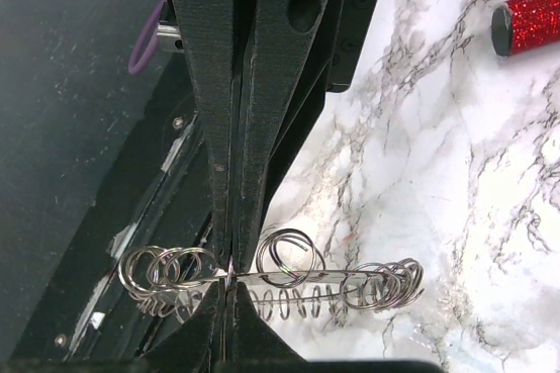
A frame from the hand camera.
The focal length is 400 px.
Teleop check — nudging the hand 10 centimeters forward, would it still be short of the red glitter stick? Yes.
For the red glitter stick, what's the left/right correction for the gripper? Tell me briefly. Close to 21 centimeters to the right.
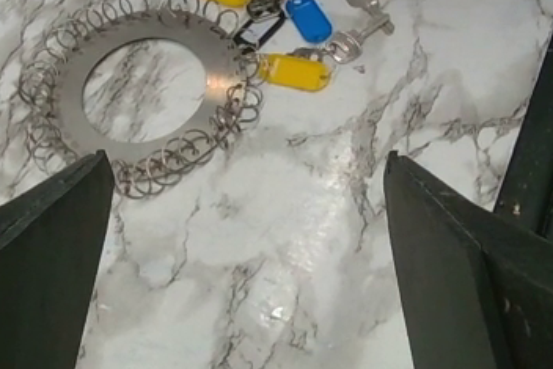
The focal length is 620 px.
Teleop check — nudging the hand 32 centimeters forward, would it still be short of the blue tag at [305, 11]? No.
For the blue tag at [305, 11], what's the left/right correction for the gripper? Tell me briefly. Close to 3 centimeters to the right.
